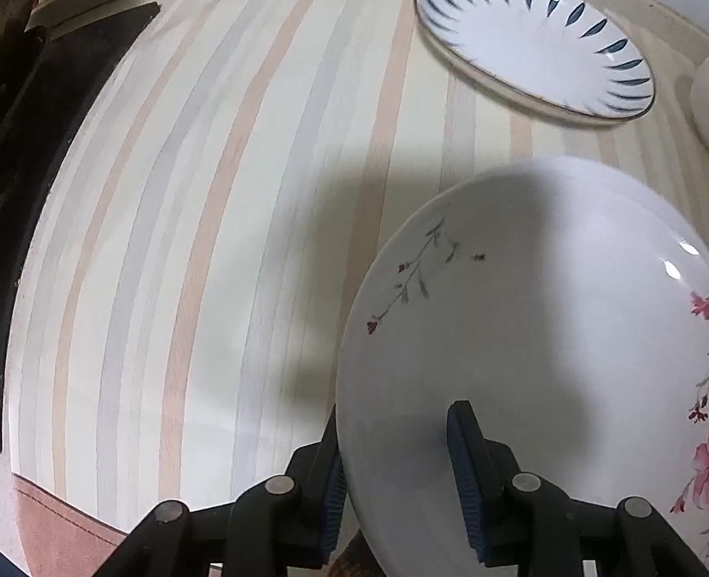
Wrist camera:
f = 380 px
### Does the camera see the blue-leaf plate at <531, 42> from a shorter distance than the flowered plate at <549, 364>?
No.

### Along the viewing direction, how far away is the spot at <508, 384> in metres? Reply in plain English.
About 0.139 metres from the camera.

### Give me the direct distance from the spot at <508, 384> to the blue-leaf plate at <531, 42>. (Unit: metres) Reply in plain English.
Around 0.261 metres.

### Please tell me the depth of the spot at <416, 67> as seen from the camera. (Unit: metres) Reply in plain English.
The camera is 0.216 metres from the spot at <416, 67>.

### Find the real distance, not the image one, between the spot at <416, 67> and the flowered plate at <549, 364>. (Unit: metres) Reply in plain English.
roughly 0.199 metres

